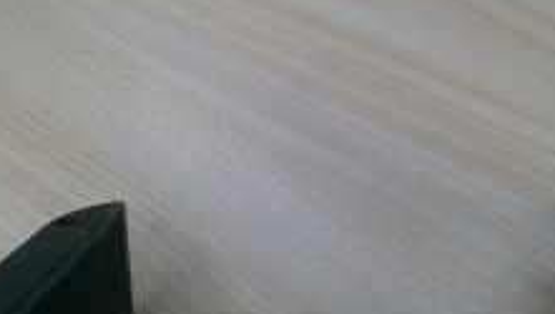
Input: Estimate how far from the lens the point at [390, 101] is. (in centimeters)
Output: 12.5 centimeters
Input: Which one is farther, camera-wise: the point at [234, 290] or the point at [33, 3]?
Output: the point at [33, 3]
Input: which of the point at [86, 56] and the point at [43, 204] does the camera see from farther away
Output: the point at [86, 56]
